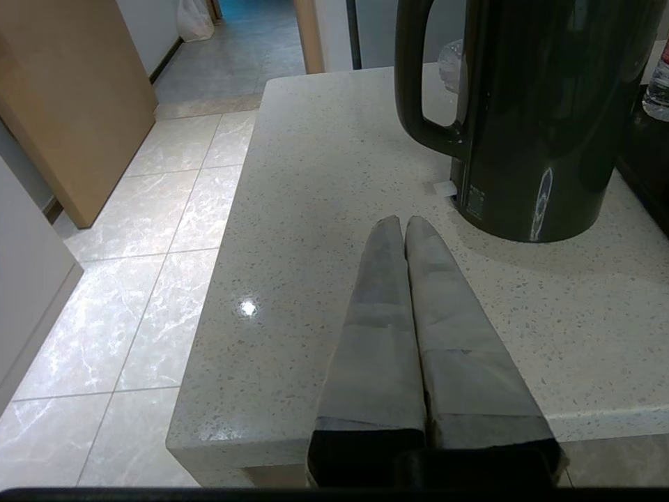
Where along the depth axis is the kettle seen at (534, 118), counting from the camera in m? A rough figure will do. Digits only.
0.3
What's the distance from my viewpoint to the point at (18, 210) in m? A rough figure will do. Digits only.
1.5
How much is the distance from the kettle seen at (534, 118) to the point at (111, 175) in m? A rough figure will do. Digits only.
2.3
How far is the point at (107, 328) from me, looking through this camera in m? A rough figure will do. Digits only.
1.5
